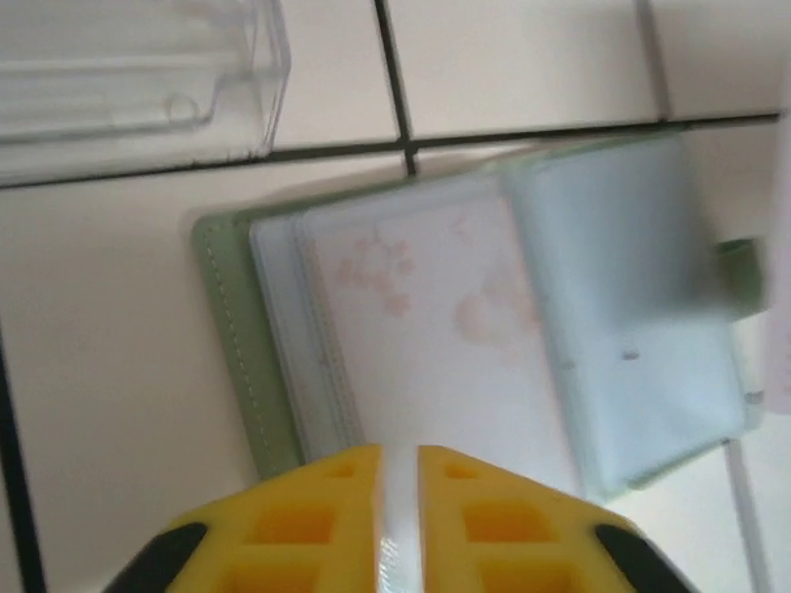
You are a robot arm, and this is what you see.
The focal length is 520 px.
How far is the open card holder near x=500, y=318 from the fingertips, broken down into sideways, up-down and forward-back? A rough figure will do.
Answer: 27 millimetres right, 2 millimetres up and 50 millimetres forward.
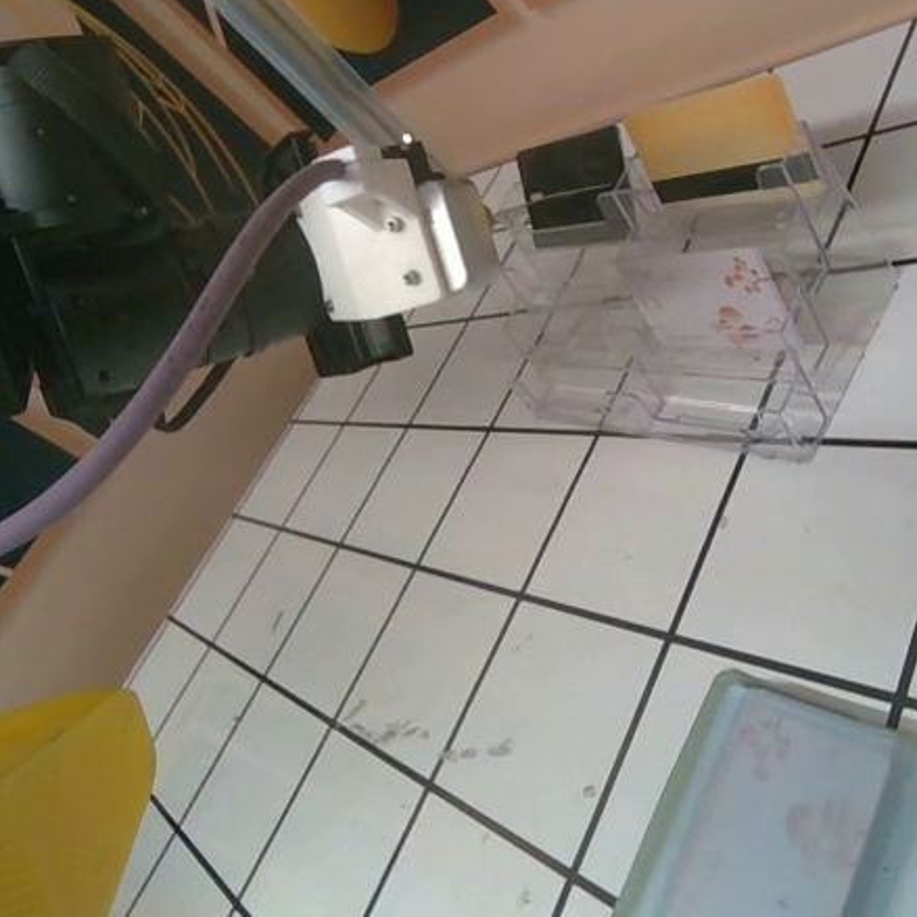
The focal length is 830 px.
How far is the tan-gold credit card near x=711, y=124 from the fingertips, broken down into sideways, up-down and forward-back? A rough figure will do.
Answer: 73 millimetres right, 31 millimetres up and 301 millimetres forward.
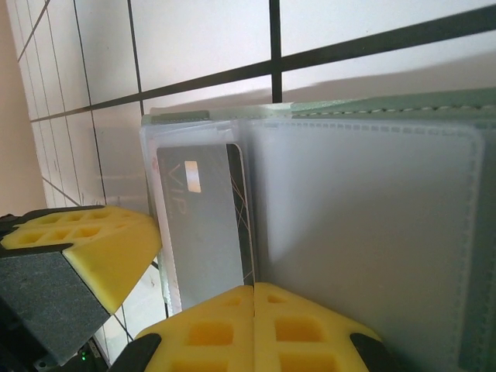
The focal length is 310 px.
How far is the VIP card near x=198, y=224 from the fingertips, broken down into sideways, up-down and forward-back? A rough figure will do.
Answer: 20 millimetres left, 10 millimetres up and 28 millimetres forward.
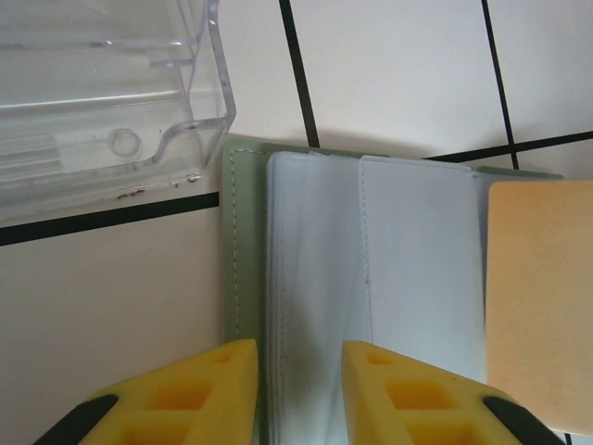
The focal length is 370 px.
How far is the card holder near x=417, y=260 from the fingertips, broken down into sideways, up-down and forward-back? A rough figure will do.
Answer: 39 millimetres right, 9 millimetres up and 34 millimetres forward.
